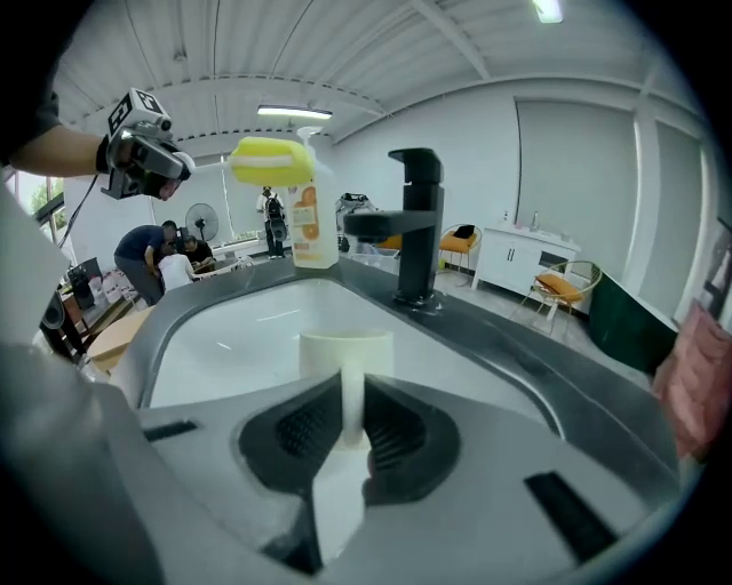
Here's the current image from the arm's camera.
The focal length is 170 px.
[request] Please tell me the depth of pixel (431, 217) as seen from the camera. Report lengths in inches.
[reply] About 6.7 in
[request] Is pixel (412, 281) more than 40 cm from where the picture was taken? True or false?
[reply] False
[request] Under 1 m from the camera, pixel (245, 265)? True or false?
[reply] False
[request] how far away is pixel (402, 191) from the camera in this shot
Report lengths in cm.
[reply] About 274.5 cm
